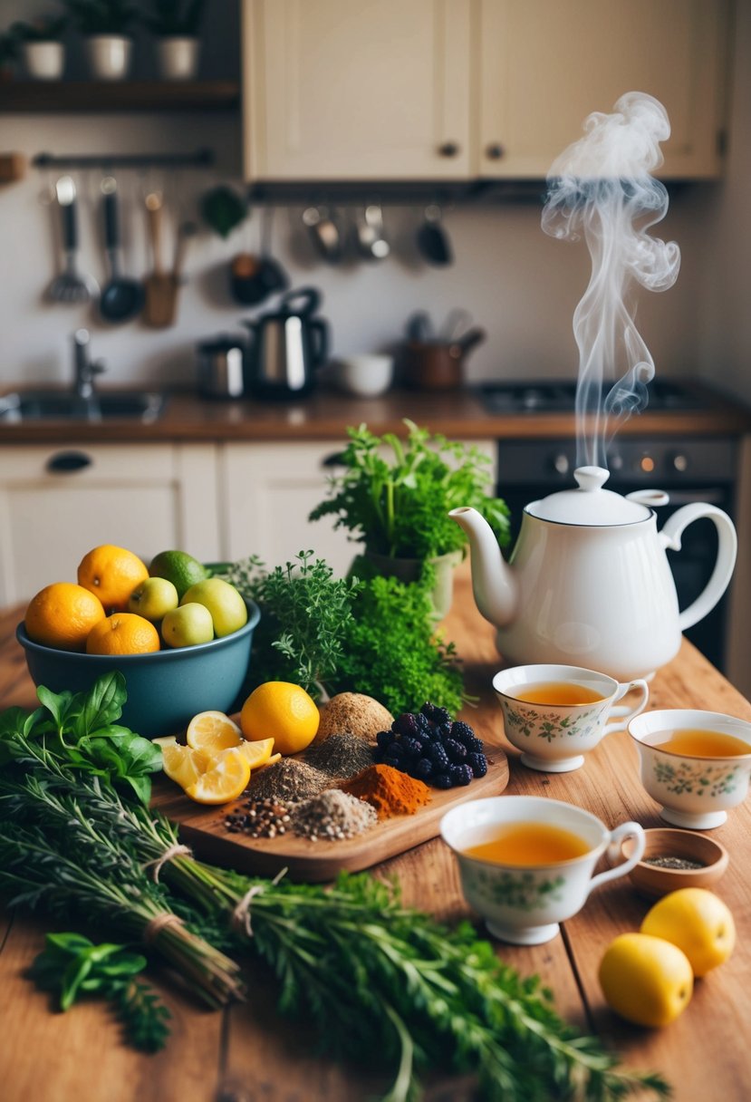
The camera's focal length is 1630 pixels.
the white ceramic teapot-the wooden spoon @ (158, 275) closer to camera = The white ceramic teapot.
the point at (688, 338) rearward offset from the blue ceramic bowl @ (154, 678) = 5 ft.
the fresh parsley bunch @ (409, 494) observed depth = 5 ft.
farther one between the point at (197, 698) and the floral patterned teacup @ (531, 884) = The point at (197, 698).
